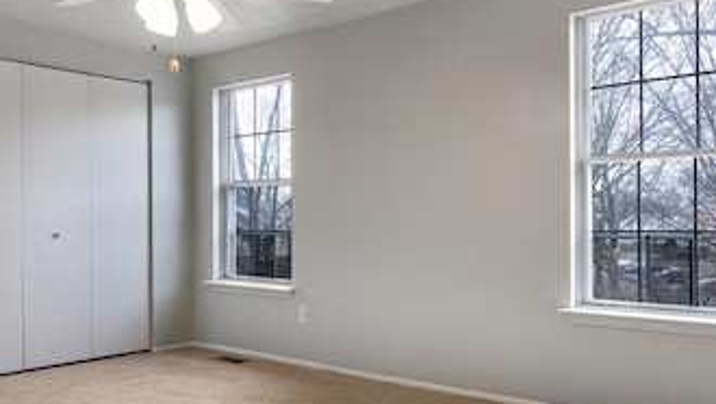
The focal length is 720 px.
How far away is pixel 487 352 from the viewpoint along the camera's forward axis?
398cm

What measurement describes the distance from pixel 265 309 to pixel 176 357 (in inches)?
29.9

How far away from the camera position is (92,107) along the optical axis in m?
5.38

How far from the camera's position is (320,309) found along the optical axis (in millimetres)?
4912

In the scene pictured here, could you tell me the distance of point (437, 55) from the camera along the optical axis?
4.29 metres

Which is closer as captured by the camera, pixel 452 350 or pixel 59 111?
pixel 452 350

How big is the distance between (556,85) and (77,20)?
10.3ft

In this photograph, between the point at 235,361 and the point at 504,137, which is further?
the point at 235,361

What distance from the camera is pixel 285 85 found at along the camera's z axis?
5.36 m

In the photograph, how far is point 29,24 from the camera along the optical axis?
198 inches

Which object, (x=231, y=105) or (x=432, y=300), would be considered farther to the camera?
(x=231, y=105)

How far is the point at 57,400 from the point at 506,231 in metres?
2.70

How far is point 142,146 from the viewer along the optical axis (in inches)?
223

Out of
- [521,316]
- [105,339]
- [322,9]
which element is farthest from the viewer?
[105,339]

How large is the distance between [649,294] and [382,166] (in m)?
1.84

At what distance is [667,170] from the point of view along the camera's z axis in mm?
3399

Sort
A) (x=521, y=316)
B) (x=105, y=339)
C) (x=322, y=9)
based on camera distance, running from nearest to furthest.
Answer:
(x=521, y=316) < (x=322, y=9) < (x=105, y=339)

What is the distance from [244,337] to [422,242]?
1864 mm

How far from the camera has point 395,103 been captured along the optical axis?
4511mm

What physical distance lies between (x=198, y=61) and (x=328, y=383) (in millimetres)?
2919

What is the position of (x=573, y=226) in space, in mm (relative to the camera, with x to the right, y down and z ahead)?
(1123, 131, 3656)

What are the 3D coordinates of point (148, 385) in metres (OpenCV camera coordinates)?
(-1.29, 1.14, 4.43)

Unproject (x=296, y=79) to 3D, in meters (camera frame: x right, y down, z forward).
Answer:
(-0.43, -0.85, 5.15)
